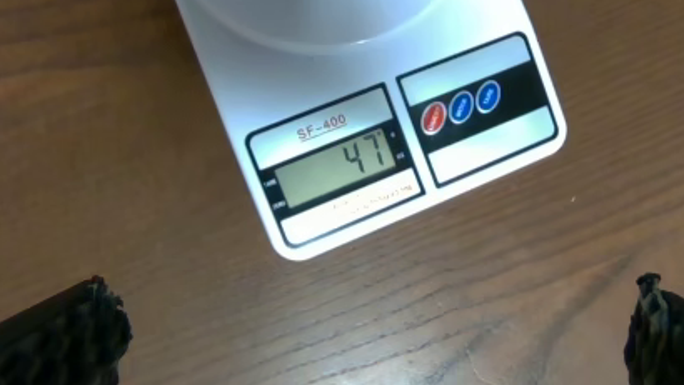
Tell me whether the jaws would still fall short of the white scale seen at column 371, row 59 once pushed 90 mm along their axis. Reply YES or NO.
Answer: YES
Does the extended centerline of the gripper come within 20 mm of the white scale? Reply YES or NO.
Answer: YES
